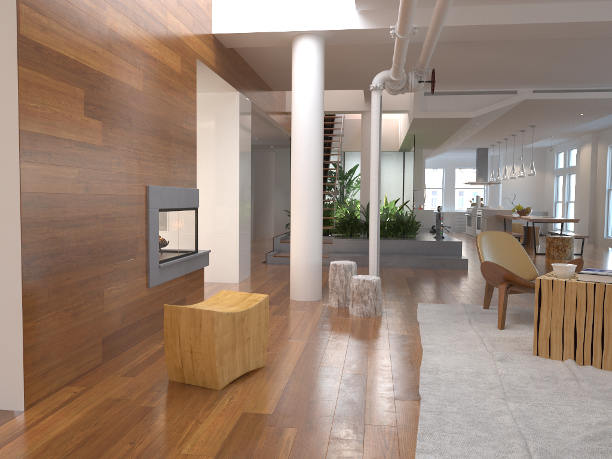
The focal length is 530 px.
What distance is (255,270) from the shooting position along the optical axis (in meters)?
7.56

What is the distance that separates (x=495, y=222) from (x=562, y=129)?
2730 millimetres

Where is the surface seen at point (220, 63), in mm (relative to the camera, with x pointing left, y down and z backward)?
(885, -1712, -5471)

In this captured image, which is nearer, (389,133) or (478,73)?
(478,73)

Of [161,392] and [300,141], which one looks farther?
[300,141]

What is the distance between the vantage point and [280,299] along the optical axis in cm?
534

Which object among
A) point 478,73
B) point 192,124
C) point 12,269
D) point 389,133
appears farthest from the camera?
point 389,133

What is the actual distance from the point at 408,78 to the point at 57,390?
4371 mm

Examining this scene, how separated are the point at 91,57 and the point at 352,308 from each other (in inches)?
113

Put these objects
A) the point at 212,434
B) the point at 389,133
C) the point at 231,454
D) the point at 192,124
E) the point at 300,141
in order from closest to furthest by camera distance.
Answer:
the point at 231,454, the point at 212,434, the point at 192,124, the point at 300,141, the point at 389,133

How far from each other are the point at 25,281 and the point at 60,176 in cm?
58

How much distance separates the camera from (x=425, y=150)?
1319 cm

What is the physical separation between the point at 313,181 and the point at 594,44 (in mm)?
3420

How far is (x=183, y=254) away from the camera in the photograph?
451cm

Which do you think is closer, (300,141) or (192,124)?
(192,124)

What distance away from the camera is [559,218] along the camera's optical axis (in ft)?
33.8

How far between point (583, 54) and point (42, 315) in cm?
615

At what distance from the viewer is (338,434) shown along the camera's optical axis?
227 cm

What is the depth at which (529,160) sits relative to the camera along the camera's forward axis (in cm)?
1679

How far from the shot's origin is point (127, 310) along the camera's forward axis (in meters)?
3.51

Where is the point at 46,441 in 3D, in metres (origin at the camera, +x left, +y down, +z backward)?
(1.07, 0.87, -2.18)

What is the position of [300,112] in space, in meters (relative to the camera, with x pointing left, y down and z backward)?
(0.05, -1.15, -5.20)

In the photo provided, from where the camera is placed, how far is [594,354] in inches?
126
